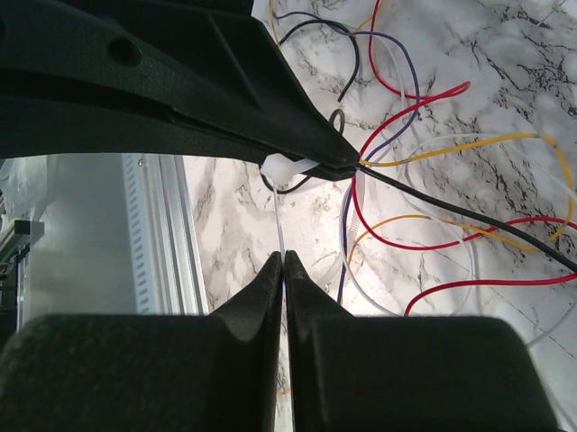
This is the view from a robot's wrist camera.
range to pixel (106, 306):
44 cm
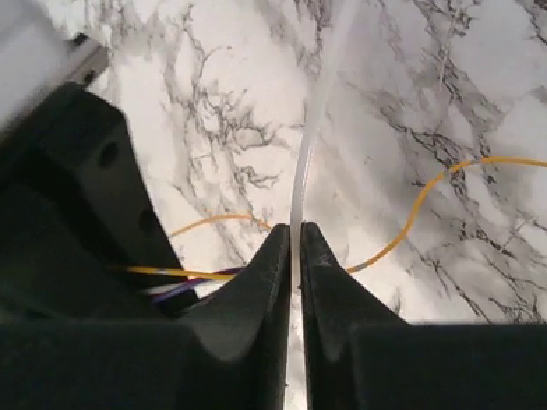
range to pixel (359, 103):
30 cm
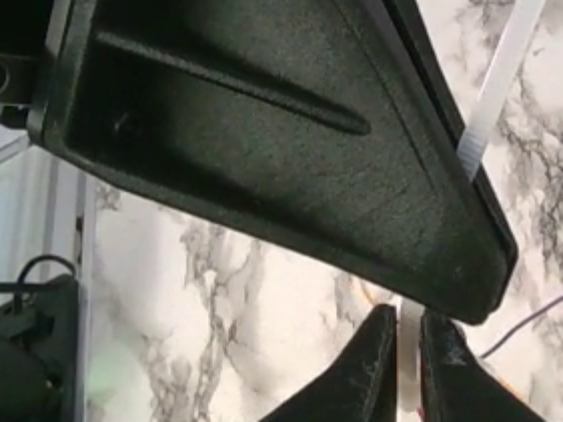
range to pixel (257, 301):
49 cm
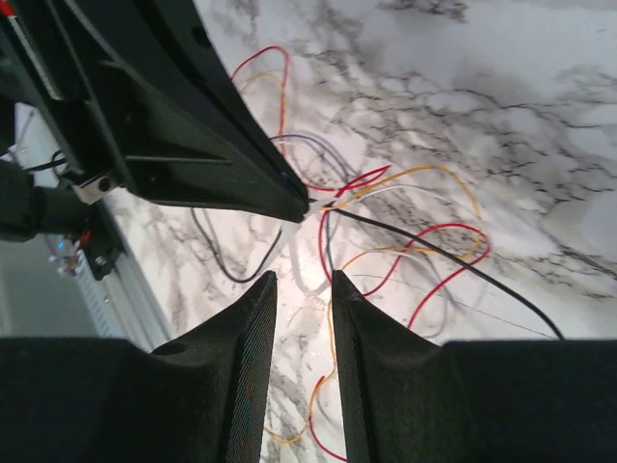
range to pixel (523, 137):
23 cm
